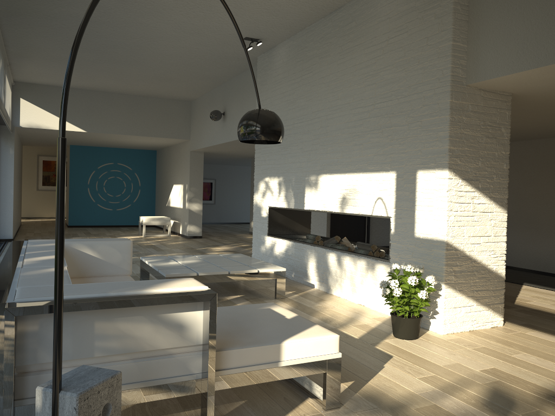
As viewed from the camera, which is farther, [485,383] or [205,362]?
[485,383]

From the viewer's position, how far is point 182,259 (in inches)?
210

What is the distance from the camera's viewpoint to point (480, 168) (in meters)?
3.86

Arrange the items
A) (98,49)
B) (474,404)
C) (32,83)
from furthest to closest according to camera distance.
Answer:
(32,83), (98,49), (474,404)

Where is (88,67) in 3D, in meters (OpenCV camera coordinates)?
(-3.13, -2.21, 7.94)

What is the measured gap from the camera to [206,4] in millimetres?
5093

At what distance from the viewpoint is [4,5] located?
530 centimetres

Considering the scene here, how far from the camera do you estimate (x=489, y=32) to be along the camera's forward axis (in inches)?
141

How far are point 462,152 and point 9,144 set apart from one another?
848cm

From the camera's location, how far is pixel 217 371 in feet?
6.90

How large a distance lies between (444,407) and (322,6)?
13.4 ft

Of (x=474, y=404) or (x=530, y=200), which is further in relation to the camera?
(x=530, y=200)

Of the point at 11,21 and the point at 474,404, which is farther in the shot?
the point at 11,21

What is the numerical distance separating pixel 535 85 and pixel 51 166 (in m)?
15.6

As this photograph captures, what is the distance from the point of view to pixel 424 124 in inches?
155

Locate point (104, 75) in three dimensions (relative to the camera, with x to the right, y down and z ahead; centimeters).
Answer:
(-304, -222, 844)

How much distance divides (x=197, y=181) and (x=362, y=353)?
8032 millimetres

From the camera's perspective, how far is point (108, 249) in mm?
3783

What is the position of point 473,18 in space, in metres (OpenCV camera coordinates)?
(1.52, -1.41, 3.71)

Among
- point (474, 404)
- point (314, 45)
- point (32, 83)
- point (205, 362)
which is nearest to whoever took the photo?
point (205, 362)

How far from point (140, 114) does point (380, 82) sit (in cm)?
693

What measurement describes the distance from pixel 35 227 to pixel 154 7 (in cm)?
920

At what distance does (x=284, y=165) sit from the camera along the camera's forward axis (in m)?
6.18
